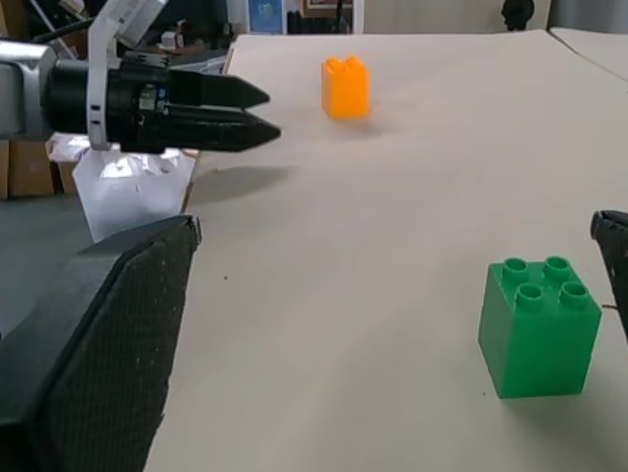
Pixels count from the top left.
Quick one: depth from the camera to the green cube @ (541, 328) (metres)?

The green cube @ (541, 328) sits about 0.195 metres away.

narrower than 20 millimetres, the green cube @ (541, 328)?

No.

